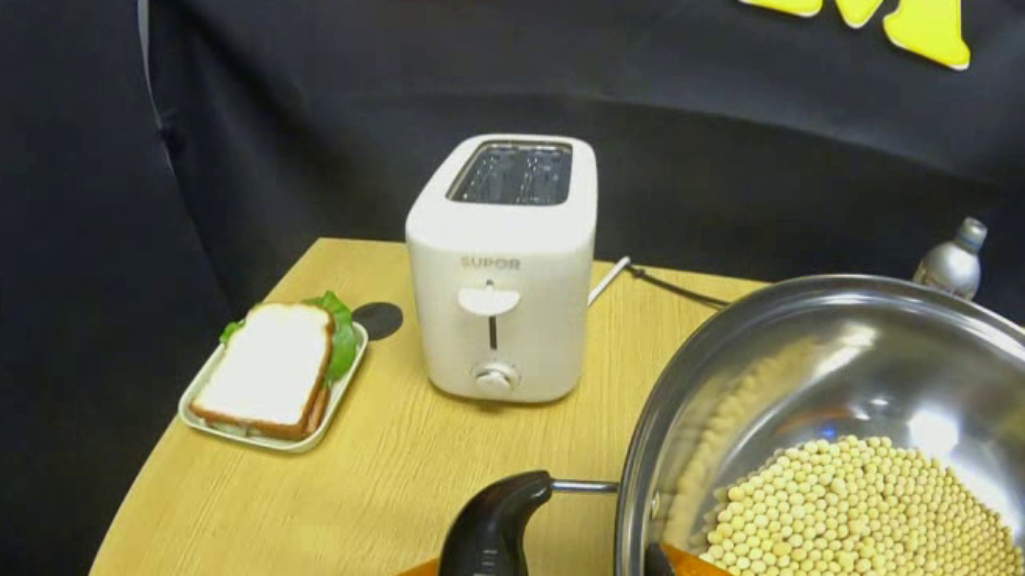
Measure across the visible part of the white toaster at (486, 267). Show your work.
Physical size ≈ 11.1 cm
Opposite edges: (409, 264), (591, 272)
Size in pixels = √((591 − 409)² + (272 − 264)²) = 182 px
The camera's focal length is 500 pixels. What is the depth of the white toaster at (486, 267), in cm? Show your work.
Depth = focal length × physical size / size in pixels = 500 × 11.1 / 182 = 30.5 cm
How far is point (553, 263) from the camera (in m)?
0.282
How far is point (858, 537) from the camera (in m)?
0.186
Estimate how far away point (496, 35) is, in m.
0.437
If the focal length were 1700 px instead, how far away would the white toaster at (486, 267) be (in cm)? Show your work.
Depth = focal length × physical size / size in pixels = 1700 × 11.1 / 182 = 103.7 cm
